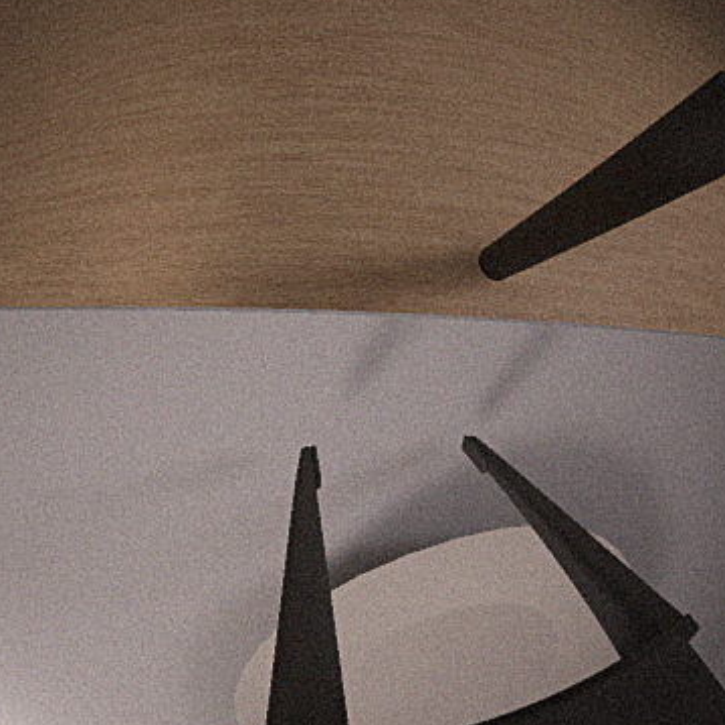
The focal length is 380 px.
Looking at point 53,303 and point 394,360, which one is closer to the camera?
point 394,360

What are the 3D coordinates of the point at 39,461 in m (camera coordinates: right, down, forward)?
(-0.169, 0.058, 0.147)

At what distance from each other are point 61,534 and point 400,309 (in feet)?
2.562

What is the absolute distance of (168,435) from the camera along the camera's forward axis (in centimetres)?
15.5

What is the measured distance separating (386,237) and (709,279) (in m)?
1.226

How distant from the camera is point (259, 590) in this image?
161 millimetres

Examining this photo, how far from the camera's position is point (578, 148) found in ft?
2.983

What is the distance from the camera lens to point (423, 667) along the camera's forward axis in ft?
0.545

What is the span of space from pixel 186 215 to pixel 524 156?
90.6cm

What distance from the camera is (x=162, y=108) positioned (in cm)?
78.7

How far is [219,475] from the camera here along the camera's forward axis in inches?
6.21

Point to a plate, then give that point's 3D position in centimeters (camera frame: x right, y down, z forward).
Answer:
[449, 639], at (5.4, 14.7, 16.7)

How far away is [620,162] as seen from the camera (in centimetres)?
36.1

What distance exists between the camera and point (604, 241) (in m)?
0.916

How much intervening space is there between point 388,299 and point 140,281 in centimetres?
59.5

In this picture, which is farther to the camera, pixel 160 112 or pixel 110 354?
pixel 160 112

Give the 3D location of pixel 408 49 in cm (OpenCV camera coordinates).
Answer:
(18.8, -89.6, 85.5)
